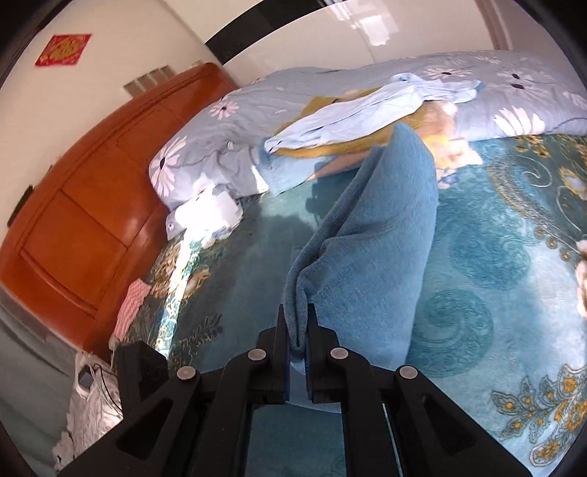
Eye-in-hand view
1. Pick the farther one: point (212, 423) or point (127, 180).
point (127, 180)
2. depth of point (314, 343)
[inches]
3.4
3. How far off is point (264, 200) from whoever took this picture, in inches?
22.7
4. Is point (320, 421) set back farther from the camera than point (154, 369)? Write 1 for yes and 0 for no.
1
5. What is the true 3D distance from point (314, 343) to point (264, 200), in inches?
20.7
6. From this vantage point, how far off is point (128, 205), in inches?
26.9
